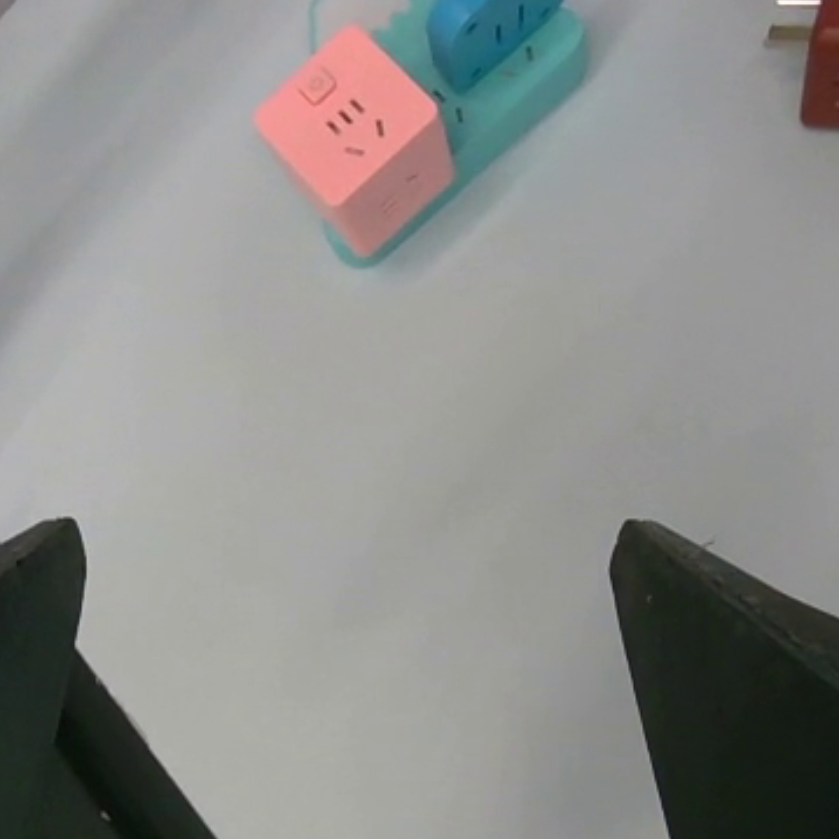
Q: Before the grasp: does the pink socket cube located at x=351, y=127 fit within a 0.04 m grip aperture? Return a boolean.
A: false
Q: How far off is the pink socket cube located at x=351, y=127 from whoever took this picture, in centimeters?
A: 37.2
